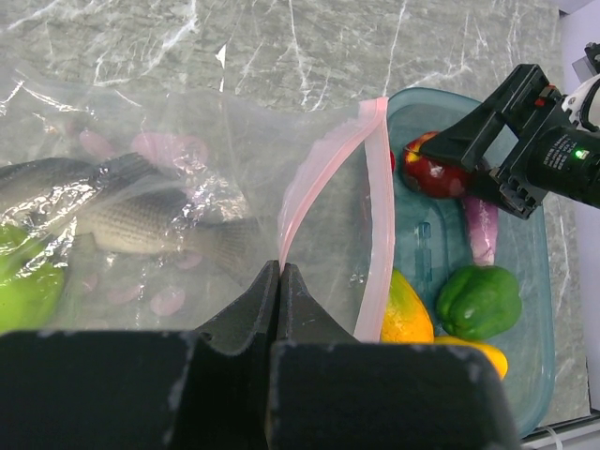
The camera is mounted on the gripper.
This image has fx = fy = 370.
As seen in the photo, which lies farther from the camera: the spot at (227, 100) or the spot at (47, 116)?

the spot at (227, 100)

Can you measure the spot at (47, 116) to the spot at (60, 262)? I need it in meters.

0.122 m

the depth at the spot at (226, 397)? I need it in meters.

0.052 m

